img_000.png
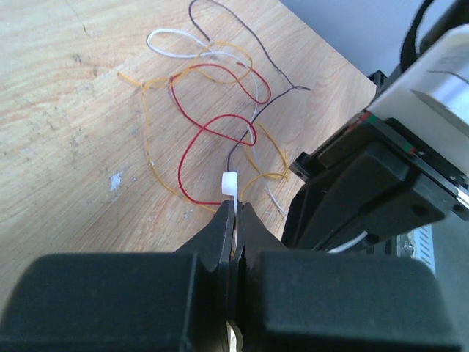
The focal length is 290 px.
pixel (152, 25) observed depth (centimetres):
34.2
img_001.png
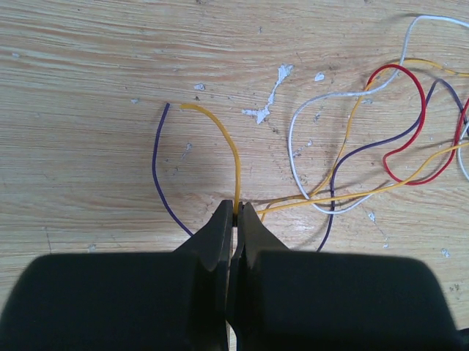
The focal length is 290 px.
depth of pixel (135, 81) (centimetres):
15.1
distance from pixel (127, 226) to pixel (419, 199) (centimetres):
21.1
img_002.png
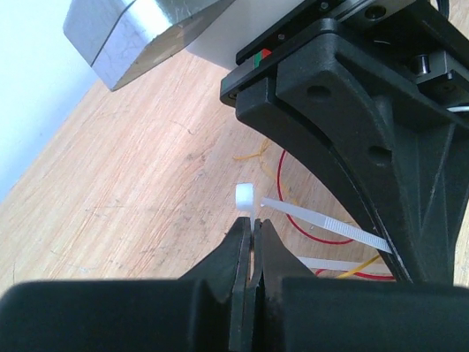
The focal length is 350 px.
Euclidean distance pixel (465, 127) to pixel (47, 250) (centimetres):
44.0
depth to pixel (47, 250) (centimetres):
42.0
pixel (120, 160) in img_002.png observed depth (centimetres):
45.9
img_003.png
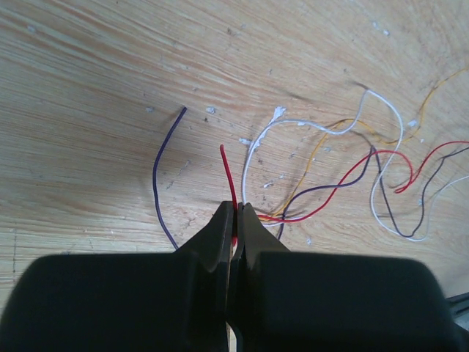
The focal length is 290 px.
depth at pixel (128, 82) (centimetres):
13.9
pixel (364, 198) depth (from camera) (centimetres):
28.4
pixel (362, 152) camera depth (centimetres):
26.0
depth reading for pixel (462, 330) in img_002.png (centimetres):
2.9
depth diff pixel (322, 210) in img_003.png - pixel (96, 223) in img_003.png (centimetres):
10.1
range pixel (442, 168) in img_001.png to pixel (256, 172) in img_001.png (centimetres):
14.8
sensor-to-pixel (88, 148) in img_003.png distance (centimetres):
13.8
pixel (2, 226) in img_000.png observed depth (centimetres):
17.8
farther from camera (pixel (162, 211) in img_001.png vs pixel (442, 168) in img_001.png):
pixel (442, 168) in img_001.png
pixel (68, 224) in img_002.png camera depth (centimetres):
42.9
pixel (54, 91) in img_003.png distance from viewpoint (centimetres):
12.5
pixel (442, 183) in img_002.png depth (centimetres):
14.3
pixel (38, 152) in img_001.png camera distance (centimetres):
14.6
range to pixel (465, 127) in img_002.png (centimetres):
13.5
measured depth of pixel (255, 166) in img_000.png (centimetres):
31.2
